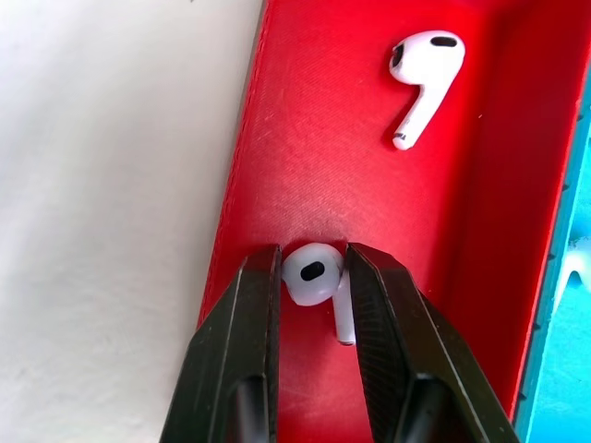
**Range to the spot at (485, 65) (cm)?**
Maybe 11.6 cm.

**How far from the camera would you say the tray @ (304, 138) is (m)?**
Roughly 0.106 m from the viewpoint.

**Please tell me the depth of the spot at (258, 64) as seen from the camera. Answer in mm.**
The camera is 101 mm from the spot at (258, 64).

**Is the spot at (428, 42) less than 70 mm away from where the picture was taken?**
No

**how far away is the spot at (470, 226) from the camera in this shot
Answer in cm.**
Depth: 11.4 cm.

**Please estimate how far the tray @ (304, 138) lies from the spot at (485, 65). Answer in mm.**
I get 65 mm.

